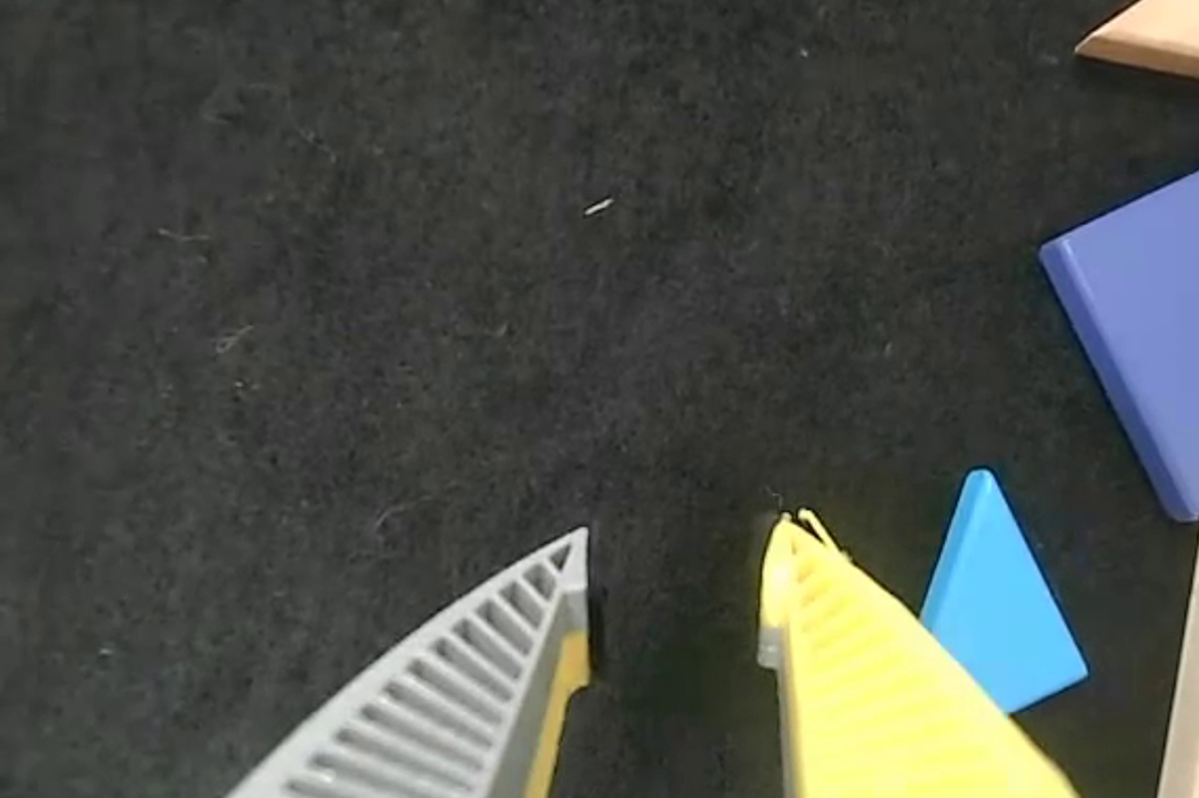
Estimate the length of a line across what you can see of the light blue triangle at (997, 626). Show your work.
Physical span ≈ 2.8 cm
Edges: (949, 530), (1035, 703)
Span in the image = sqrt((1035 - 949)^2 + (703 - 530)^2) = 193 px
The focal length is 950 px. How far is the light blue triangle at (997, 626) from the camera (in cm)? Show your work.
Depth = focal length * physical span / span in the image = 950 * 2.8 / 193 = 13.8 cm
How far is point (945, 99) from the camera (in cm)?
15.6
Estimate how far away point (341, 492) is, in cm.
15.2
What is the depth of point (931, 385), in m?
0.153
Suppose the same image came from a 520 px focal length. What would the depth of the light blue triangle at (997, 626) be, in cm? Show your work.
Depth = focal length * physical span / span in the image = 520 * 2.8 / 193 = 7.5 cm
